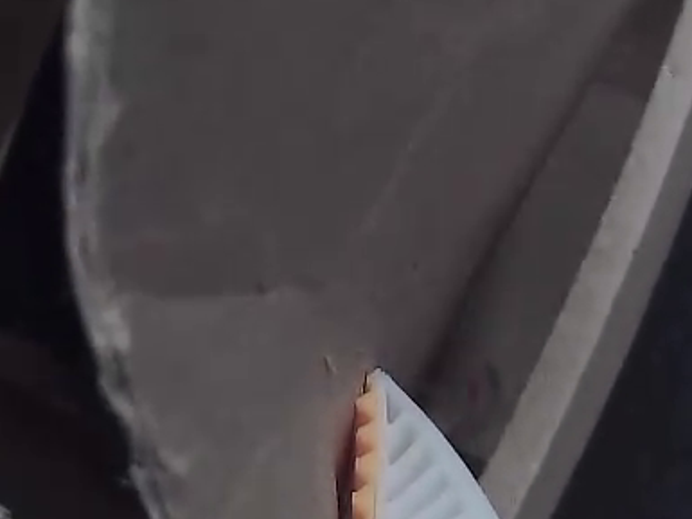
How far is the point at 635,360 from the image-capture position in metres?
0.200

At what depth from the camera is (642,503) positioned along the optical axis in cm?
19.1

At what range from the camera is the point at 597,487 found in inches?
7.67

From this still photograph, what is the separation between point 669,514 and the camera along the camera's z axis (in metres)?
0.189
